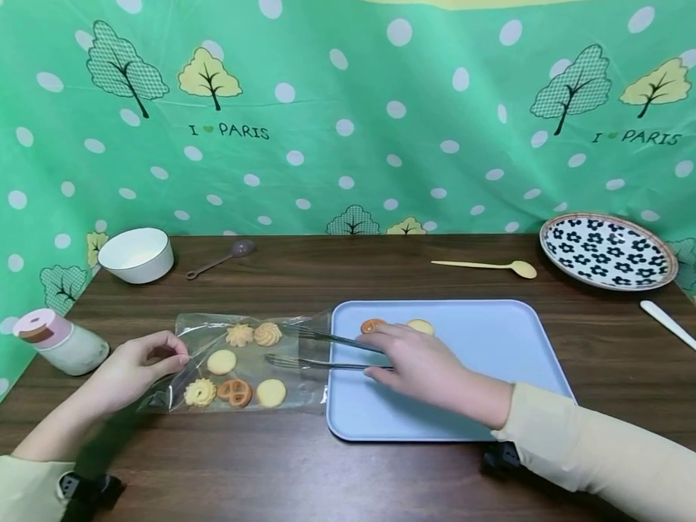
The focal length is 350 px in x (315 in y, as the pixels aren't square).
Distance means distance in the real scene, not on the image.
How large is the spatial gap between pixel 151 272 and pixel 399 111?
1.588ft

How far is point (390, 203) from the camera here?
635 mm

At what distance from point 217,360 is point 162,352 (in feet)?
0.24

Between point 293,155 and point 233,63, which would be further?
point 293,155

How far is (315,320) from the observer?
0.53 metres

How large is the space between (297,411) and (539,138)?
55.2cm

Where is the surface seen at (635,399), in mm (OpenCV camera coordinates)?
(364, 194, 441)

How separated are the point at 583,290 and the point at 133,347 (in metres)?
0.66

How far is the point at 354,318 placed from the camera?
0.53 metres

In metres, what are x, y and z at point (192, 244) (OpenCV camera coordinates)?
(-0.307, -0.036, 0.698)

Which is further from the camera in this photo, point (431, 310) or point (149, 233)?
point (149, 233)

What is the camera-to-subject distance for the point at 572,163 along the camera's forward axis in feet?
1.89

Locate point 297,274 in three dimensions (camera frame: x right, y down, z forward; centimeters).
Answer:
(-8.8, 2.7, 61.8)

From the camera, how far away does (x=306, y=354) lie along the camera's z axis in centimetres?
49.6

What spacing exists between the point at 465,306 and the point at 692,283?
358mm

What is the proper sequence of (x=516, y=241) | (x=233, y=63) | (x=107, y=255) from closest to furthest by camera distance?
(x=233, y=63) < (x=107, y=255) < (x=516, y=241)

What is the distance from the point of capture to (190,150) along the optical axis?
0.55 metres

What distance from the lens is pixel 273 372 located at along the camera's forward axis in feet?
1.59

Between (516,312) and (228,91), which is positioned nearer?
(228,91)

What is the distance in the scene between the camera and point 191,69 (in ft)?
1.49

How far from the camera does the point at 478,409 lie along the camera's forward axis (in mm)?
334

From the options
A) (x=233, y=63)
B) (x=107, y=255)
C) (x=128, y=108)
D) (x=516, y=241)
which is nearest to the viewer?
(x=233, y=63)

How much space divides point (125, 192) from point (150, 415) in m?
0.42
